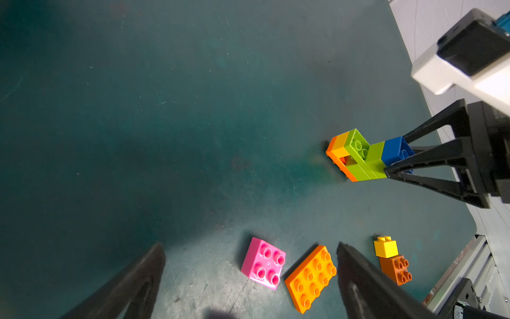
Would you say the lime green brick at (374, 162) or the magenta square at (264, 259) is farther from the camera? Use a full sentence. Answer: From the camera's viewpoint, the farther of the lime green brick at (374, 162) and the magenta square at (264, 259) is the lime green brick.
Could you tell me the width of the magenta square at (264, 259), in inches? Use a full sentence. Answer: Edge to edge, the magenta square at (264, 259) spans 1.4 inches.
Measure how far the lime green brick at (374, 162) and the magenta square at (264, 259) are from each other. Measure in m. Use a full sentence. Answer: Taking depth into account, the lime green brick at (374, 162) and the magenta square at (264, 259) are 0.172 metres apart.
